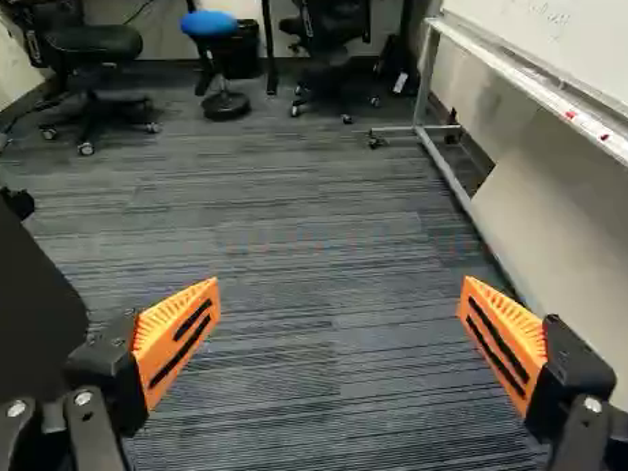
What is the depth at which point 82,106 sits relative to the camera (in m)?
2.285

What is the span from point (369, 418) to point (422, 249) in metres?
0.679

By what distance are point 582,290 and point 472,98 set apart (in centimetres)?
125.7

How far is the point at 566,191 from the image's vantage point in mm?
967

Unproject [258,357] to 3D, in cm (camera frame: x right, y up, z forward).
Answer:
(-17.3, -37.5, 104.5)

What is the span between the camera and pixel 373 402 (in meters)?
0.943

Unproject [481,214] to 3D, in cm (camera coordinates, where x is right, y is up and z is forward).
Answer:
(75.1, 9.8, 140.8)

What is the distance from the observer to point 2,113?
2176 millimetres

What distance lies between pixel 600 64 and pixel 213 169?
5.343ft

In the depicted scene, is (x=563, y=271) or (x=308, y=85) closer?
(x=563, y=271)

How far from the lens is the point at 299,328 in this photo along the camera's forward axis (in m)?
1.106

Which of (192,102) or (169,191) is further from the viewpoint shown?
(192,102)

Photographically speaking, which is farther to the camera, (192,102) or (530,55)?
(192,102)

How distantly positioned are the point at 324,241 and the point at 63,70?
1.627 meters

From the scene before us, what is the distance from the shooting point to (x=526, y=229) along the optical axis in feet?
3.745

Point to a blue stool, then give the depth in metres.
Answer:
[211,23], 1.782 metres

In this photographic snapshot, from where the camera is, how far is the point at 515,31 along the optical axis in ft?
3.050

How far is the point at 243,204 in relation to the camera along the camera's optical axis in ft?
5.128
